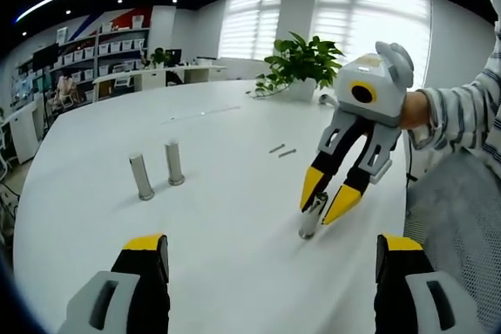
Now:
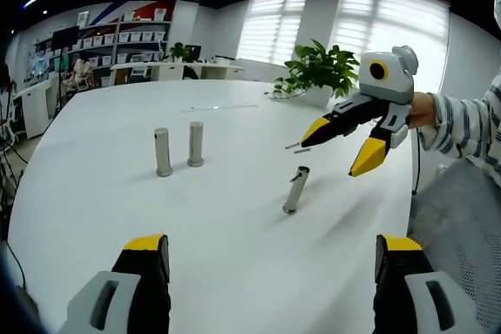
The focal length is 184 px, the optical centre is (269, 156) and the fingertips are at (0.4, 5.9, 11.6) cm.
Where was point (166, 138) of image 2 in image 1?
[141, 162]
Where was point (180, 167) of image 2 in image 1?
[162, 187]
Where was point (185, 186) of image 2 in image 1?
[168, 206]
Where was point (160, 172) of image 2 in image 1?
[142, 195]
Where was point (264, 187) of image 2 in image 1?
[250, 198]
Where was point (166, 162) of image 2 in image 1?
[146, 186]
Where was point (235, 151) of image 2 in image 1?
[217, 162]
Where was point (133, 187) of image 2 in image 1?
[118, 214]
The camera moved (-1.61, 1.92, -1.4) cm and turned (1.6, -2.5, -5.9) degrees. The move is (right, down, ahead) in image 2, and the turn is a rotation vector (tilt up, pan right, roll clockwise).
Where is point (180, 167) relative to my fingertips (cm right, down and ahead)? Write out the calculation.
Same point in image 1: (162, 187)
Lens distortion: too large to triangulate
Depth ≈ 25.2 cm
Right of the camera ≈ -13.2 cm
Down from the camera ≈ 1.5 cm
Offset = (right, down, depth) − fingertips = (-13.2, 1.5, 25.2) − (0.4, 5.9, 11.6) = (-13.6, -4.4, 13.6) cm
If I closed now, would that point be between the fingertips? no
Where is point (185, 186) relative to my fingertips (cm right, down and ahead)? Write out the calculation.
Same point in image 1: (168, 206)
Lens distortion: too large to triangulate
Depth ≈ 22.1 cm
Right of the camera ≈ -11.0 cm
Down from the camera ≈ 3.8 cm
Offset = (right, down, depth) − fingertips = (-11.0, 3.8, 22.1) − (0.4, 5.9, 11.6) = (-11.4, -2.1, 10.5) cm
If I closed now, would that point be between the fingertips? no
